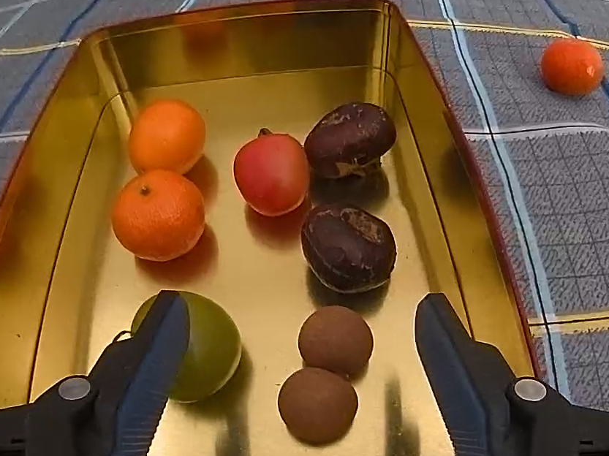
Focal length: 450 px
**For a 0.8 inches opening, is the red fruit seen at x=271, y=173 narrow enough?**
no

**Roughly how far is the green tomato seen at x=210, y=362 from the red fruit seen at x=271, y=173 in the actual scene in inches? Round it. Number only.**
3

